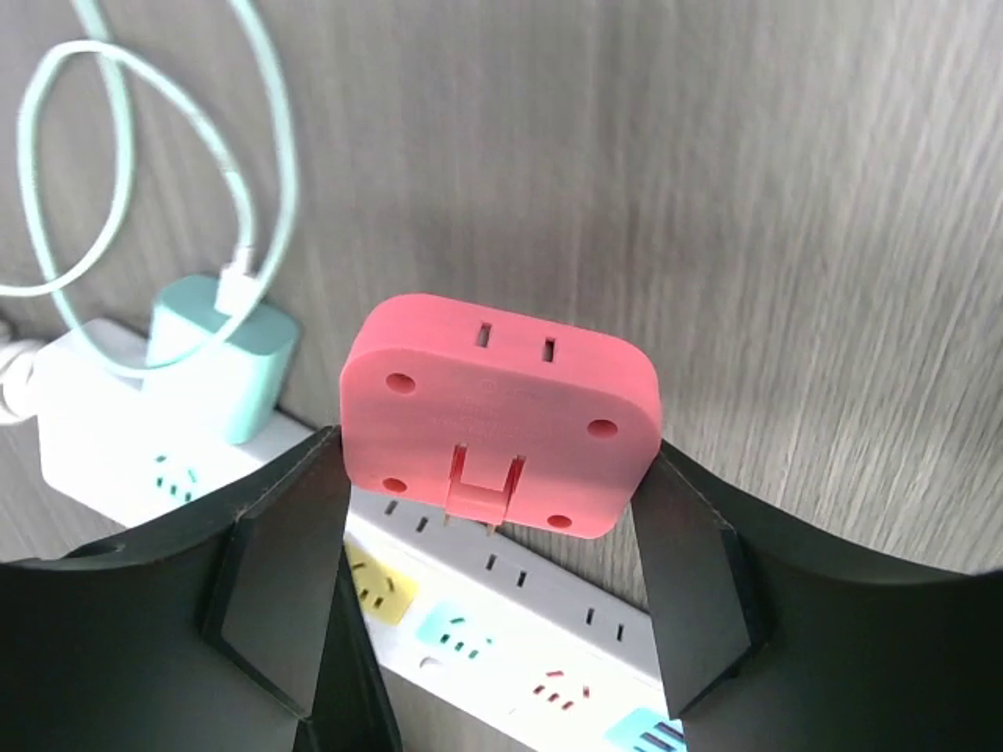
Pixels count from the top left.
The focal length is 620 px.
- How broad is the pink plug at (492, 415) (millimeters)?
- About 65 mm.
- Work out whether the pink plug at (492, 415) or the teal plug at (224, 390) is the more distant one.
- The teal plug.
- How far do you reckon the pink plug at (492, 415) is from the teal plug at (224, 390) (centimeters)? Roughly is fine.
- About 12 cm.
